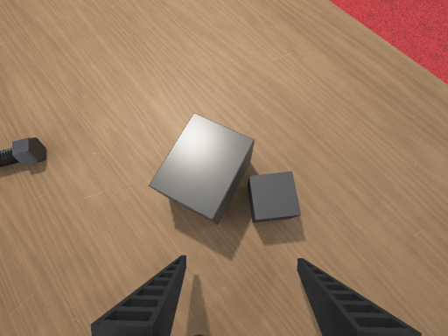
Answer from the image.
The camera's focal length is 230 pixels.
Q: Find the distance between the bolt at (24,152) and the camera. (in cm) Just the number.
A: 16.3
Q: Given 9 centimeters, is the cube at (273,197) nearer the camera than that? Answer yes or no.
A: No
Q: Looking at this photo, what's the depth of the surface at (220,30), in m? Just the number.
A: 0.211
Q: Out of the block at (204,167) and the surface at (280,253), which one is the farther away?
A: surface at (280,253)
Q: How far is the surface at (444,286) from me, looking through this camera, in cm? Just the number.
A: 14.1
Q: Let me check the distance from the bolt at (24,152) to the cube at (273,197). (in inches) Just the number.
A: 6.9
